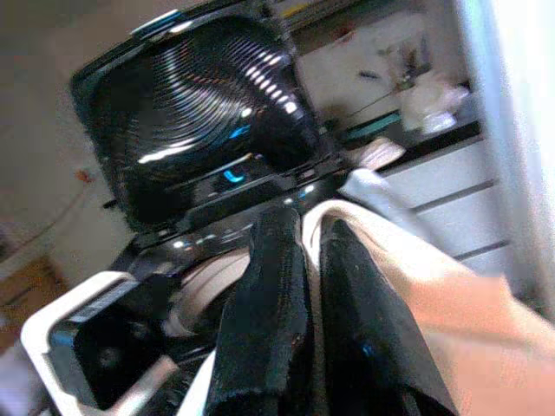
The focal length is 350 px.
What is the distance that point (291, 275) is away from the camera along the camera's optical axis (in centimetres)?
6.7

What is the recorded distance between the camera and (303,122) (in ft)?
2.31

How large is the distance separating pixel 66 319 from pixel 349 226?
119 mm

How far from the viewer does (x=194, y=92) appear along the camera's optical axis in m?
0.69

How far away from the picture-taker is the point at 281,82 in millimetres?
683

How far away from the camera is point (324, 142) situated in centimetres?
71.8

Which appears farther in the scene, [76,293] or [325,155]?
[325,155]

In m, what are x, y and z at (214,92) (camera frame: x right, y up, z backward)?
(-0.123, 0.217, -0.686)

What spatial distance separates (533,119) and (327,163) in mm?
473

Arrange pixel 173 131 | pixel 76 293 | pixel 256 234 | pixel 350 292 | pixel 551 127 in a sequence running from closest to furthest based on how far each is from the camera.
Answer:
pixel 350 292 → pixel 256 234 → pixel 76 293 → pixel 551 127 → pixel 173 131

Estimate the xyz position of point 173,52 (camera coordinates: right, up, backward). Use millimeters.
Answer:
(-203, 293, -680)

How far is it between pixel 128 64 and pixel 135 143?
6.09 inches

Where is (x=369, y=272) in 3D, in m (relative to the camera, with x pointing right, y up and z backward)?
(0.018, -0.014, -0.069)

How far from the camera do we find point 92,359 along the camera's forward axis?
0.13 metres

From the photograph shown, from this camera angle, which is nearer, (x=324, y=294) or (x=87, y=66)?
(x=324, y=294)

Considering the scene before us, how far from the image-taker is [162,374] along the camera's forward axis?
0.17 m

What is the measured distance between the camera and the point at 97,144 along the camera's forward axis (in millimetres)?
739

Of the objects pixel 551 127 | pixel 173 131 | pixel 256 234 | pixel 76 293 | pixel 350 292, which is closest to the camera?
pixel 350 292

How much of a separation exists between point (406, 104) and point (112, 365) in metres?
1.22

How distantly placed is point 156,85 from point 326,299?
2.367 ft

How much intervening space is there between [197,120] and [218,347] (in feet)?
2.22

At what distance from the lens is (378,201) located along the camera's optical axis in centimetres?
54.0

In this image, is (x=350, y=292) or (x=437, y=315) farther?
(x=437, y=315)
